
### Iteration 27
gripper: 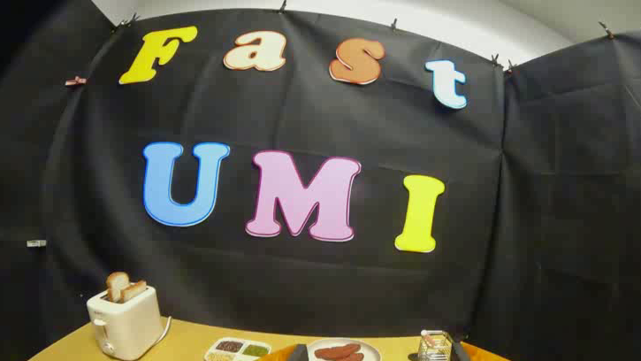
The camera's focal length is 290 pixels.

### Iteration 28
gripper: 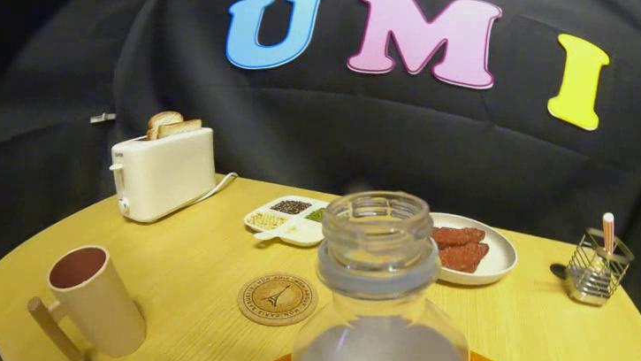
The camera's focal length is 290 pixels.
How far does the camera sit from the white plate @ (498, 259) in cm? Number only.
35.0

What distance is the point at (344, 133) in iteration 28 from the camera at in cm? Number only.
70.2

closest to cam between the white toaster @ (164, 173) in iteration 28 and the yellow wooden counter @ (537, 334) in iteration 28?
yellow wooden counter

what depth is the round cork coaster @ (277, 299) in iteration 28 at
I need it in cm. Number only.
27.7

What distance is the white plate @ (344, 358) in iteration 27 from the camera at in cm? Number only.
57.7

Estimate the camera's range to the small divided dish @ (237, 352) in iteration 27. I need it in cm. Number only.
56.2

